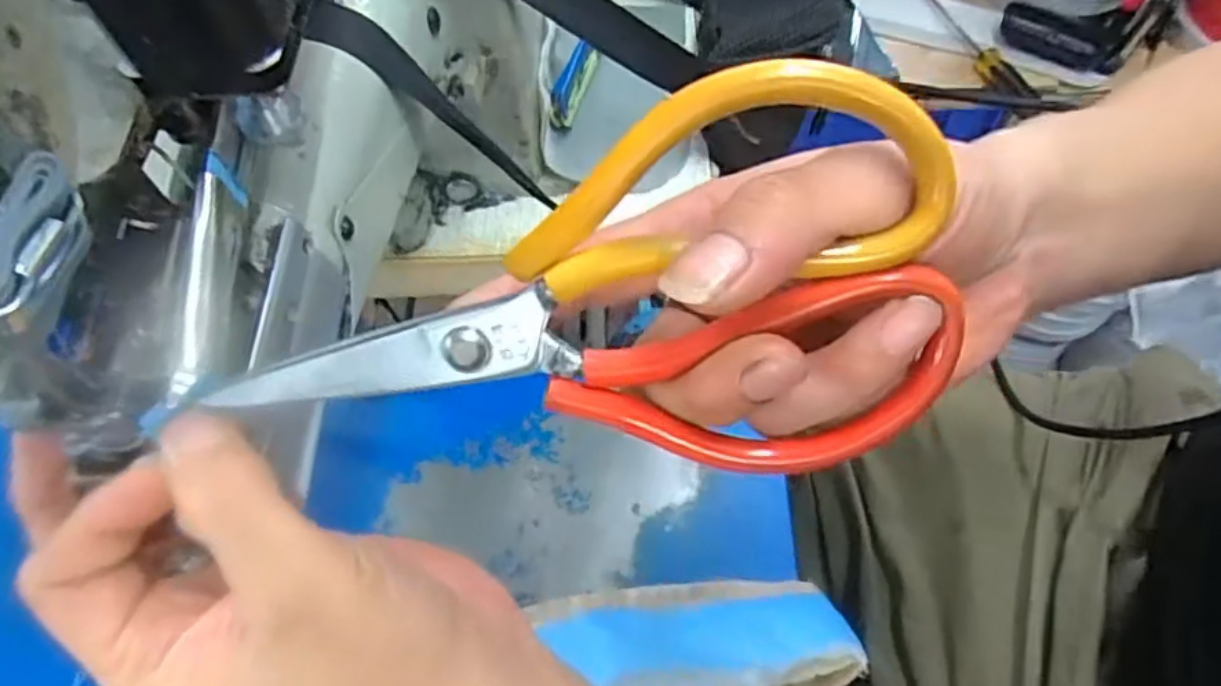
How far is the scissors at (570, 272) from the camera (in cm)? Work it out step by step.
Edges: (198, 403), (947, 142)
Physical size parallel to the image plane ~ 19.6 cm
Size in pixels = sqrt((947 - 198)**2 + (403 - 142)**2) = 793 px
Focal length ~ 790 px
Depth = focal length * physical size / size in pixels = 790 * 19.6 / 793 = 19.5 cm
